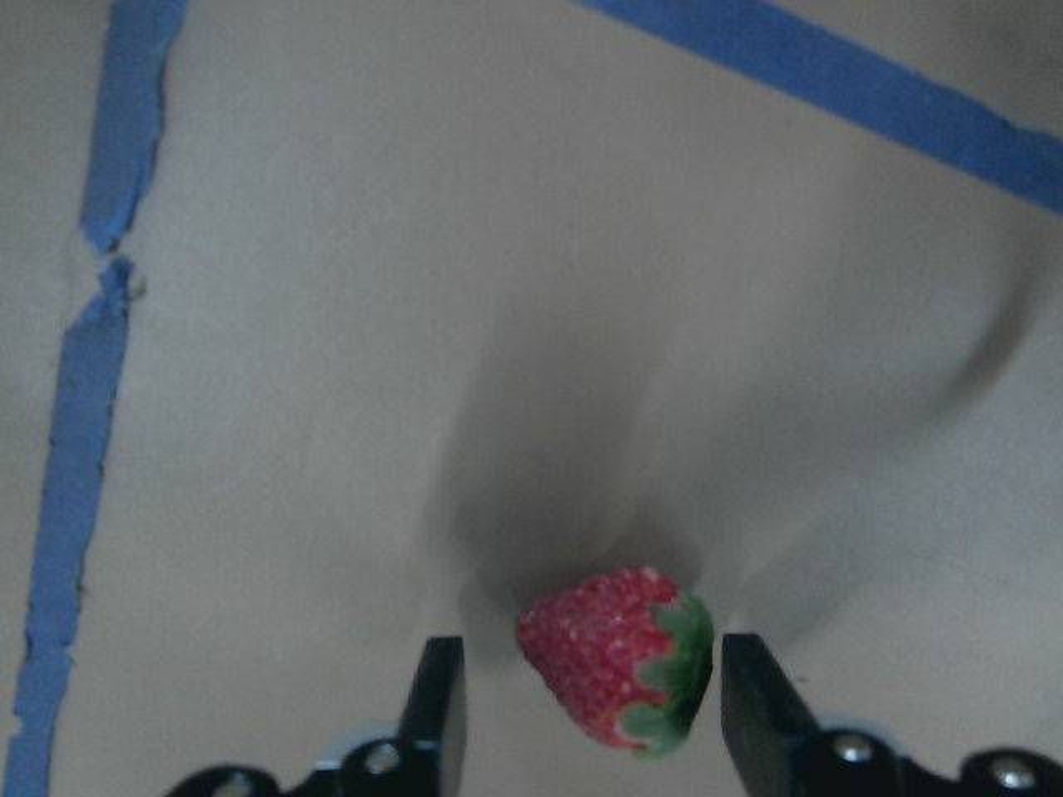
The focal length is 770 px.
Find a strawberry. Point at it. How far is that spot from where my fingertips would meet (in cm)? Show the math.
Where the fingertips would meet: at (592, 678), depth ~ 16.0 cm
Strawberry: at (618, 643), depth ~ 13.1 cm
Forward = object depth - fingertip depth = 13.1 - 16.0 = -2.9 cm
Right of the fingertips ~ 0.2 cm
Down from the fingertips ~ -1.7 cm
Distance = sqrt(forward**2 + right**2 + down**2) = sqrt((-2.9)**2 + 0.2**2 + (-1.7)**2) = 3.4 cm
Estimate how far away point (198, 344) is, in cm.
12.9
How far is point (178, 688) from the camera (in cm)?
16.2
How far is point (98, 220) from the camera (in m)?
0.120
